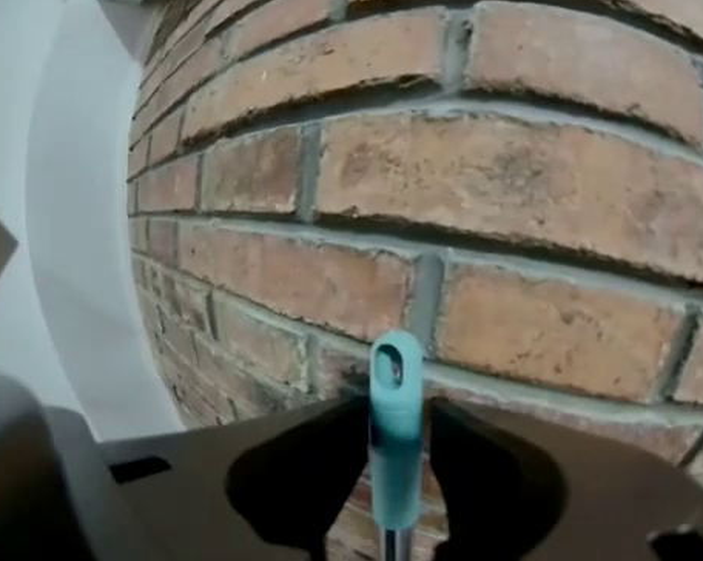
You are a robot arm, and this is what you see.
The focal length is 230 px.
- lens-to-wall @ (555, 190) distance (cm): 5.8
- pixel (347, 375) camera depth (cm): 12.5
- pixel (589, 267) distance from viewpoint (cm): 5.6
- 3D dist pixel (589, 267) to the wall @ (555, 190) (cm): 3.1
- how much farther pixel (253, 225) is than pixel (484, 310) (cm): 6.1
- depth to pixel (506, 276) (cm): 7.4
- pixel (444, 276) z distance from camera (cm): 8.6
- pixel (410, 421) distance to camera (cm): 9.2
